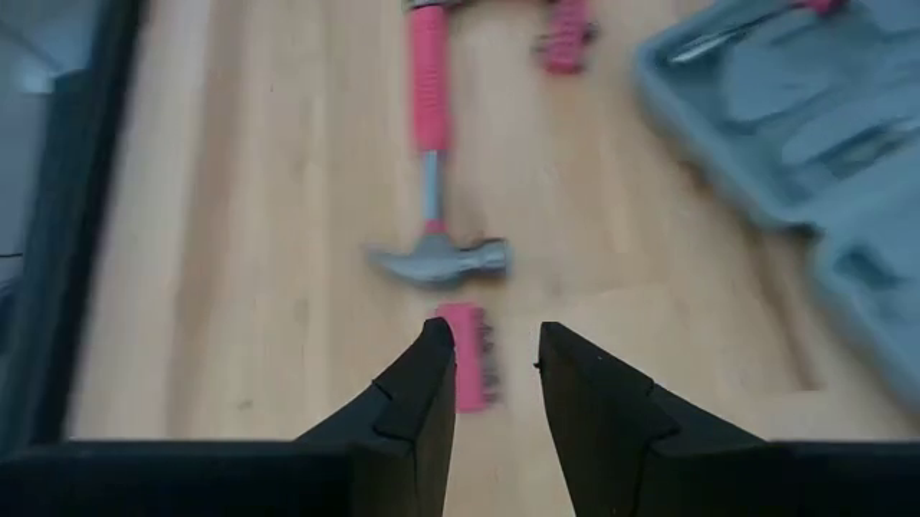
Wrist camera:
On which side, left or right, of the fingers is the pink-handled hammer?
Answer:
Left.
Suppose you drive the end effector forward by 0.043 m. Would you still come up short of the red bit holder located at <477, 379>?
Answer:
Yes.
Estimate the sideways and vertical offset of the red bit holder located at <477, 379> from the gripper's line of sight. Use meters.
Answer:
Left 0.00 m, down 0.07 m.
